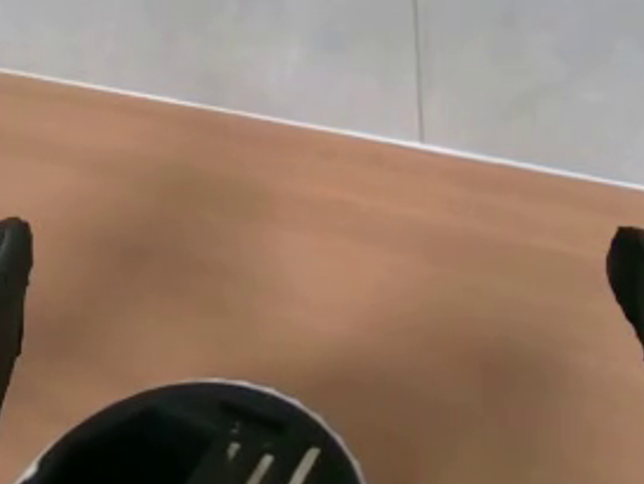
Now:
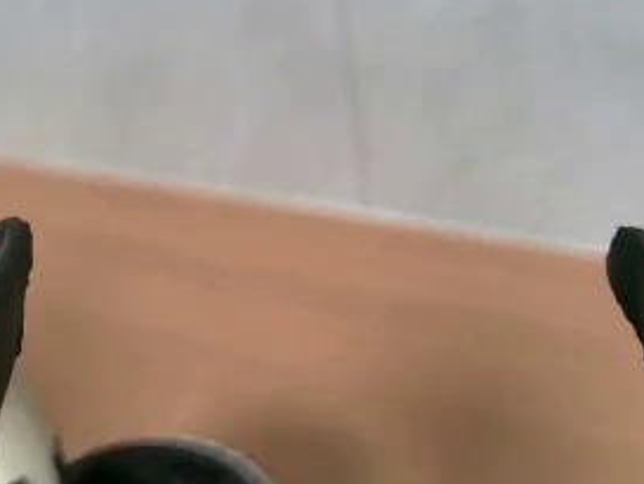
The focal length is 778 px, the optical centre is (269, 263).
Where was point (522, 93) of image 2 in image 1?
[609, 20]
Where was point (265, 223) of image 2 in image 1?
[313, 155]
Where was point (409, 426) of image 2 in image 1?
[466, 374]
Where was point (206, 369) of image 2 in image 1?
[252, 306]
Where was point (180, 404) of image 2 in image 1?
[225, 342]
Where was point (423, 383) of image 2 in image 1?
[482, 330]
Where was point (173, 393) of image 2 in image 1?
[217, 330]
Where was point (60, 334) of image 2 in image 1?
[99, 264]
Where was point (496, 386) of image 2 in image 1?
[560, 335]
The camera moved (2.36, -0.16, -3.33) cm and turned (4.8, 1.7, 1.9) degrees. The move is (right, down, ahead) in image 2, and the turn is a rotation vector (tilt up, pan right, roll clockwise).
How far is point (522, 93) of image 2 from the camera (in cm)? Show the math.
In image 1: (609, 20)
Lens distortion: small
Corrected for the turn = (609, 20) rotated by (-4.8, -1.7, -1.9) degrees = (568, 82)
Disparity in x = 568 − 522 = 46 px
Pixels from centre = 568 − 269 = 299 px
Depth = (focal length × move right − pixels from centre × move ahead) ÷ disparity = (778 × 2.36 − 299 × (-3.33)) ÷ 46 = (1836.08 − (-995.67)) ÷ 46 = 2831.75 ÷ 46 = 61.6 cm
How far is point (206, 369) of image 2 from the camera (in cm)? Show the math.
In image 1: (252, 306)
Lens distortion: small
Corrected for the turn = (252, 306) rotated by (-4.8, -1.7, -1.9) degrees = (231, 373)
Disparity in x = 231 − 206 = 25 px
Pixels from centre = 231 − 269 = -38 px
Depth = (focal length × move right − pixels from centre × move ahead) ÷ disparity = (778 × 2.36 − (-38) × (-3.33)) ÷ 25 = (1836.08 − 126.54) ÷ 25 = 1709.54 ÷ 25 = 68.4 cm
